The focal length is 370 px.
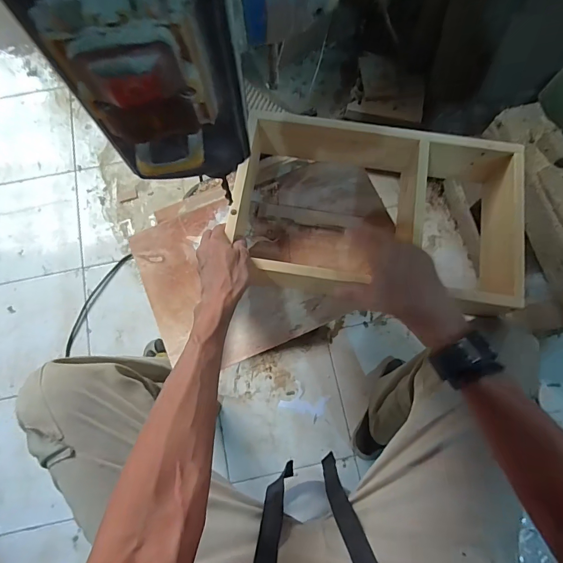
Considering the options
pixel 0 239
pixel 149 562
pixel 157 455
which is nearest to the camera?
pixel 149 562

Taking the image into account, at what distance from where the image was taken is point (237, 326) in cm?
54.6

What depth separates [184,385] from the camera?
1.132ft

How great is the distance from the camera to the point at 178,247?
57.1 cm

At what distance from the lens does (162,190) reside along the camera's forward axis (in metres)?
1.041

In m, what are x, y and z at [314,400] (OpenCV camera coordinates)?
(0.081, 0.286, 0.900)

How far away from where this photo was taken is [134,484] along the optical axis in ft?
0.941

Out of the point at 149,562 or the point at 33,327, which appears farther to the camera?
the point at 33,327

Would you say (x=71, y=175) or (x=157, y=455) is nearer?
(x=157, y=455)

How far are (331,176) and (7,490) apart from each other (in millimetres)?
1016

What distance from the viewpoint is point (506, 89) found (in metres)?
0.992

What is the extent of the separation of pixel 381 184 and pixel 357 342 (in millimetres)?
385

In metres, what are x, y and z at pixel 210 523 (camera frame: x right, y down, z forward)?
(-0.093, 0.317, 0.489)

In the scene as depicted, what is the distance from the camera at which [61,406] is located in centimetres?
42.4

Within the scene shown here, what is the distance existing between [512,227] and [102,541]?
22.07 inches

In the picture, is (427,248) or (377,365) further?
(427,248)

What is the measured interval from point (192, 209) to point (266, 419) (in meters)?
0.546

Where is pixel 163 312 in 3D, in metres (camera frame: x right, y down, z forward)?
(-0.171, 0.045, 0.544)

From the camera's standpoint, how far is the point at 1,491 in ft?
2.863

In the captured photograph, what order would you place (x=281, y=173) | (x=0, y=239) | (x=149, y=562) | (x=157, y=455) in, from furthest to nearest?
1. (x=0, y=239)
2. (x=281, y=173)
3. (x=157, y=455)
4. (x=149, y=562)

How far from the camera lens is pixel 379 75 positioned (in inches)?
42.44

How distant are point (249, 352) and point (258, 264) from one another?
0.443ft

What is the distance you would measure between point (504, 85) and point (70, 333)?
1307 mm
